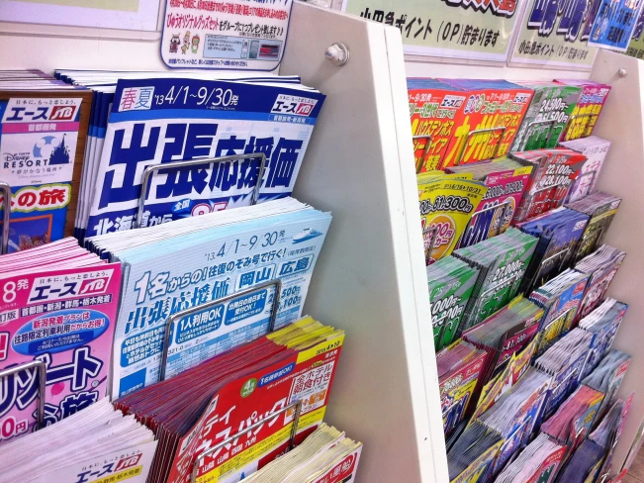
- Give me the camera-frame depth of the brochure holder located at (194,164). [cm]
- Estimated at 86.4 cm.
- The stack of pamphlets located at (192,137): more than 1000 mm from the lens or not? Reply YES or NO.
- NO
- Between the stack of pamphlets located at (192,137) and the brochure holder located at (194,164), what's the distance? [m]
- I'd say 0.029 m.
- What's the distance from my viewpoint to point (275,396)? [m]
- Estimated at 0.955 m.
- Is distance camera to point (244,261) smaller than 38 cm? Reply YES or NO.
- NO
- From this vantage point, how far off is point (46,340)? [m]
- Approximately 0.761 m.
